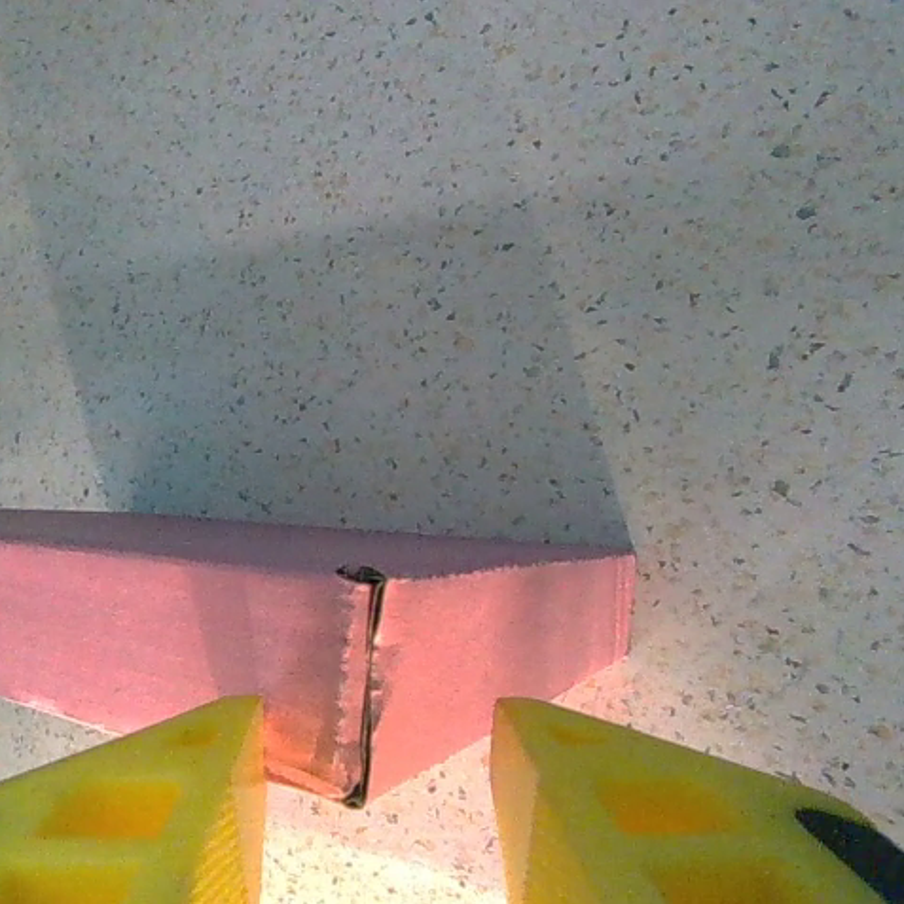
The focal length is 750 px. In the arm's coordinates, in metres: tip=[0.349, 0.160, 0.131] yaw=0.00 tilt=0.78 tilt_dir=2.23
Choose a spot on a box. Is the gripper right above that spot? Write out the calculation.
Box: at (48, 605)
Going straight down, the gripper lands at: (396, 730)
Gap right in the image: about -0.062 m
Gap up in the image: about 0.015 m
Image right, in the arm's axes = (cos(yaw), sin(yaw)) = (cos(0.00), sin(0.00)) = (1.000, 0.000)
Image up, in the arm's axes = (-sin(yaw), cos(yaw)) = (0.000, 1.000)
Move = gap right * image right + gap up * image up = -0.062 * (1.000, 0.000) + 0.015 * (0.000, 1.000) = (-0.062, 0.015) m
New position = tip + move = (0.349, 0.160) + (-0.062, 0.015) = (0.287, 0.175) m
Distance to move = sqrt((-0.062)^2 + 0.015^2) = 0.064 m
Lined up (within 0.02 m)? 0.064 >= 0.02, so no
